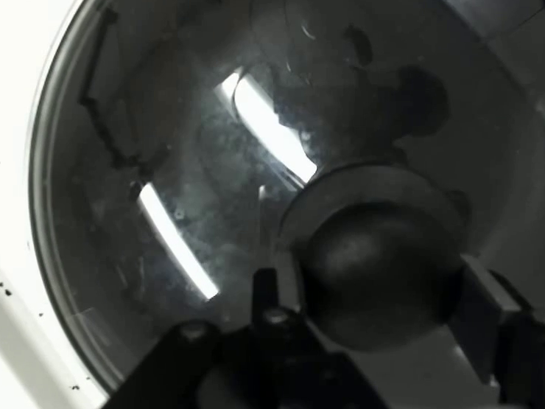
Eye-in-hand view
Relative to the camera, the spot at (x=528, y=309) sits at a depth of 13.1 centimetres.
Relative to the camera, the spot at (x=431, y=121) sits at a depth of 28.3 centimetres.
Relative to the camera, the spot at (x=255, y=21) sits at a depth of 28.3 centimetres.
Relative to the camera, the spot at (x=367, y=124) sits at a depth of 28.9 centimetres.
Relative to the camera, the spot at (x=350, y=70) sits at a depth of 28.7 centimetres.
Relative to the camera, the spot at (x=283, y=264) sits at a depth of 15.6 centimetres.
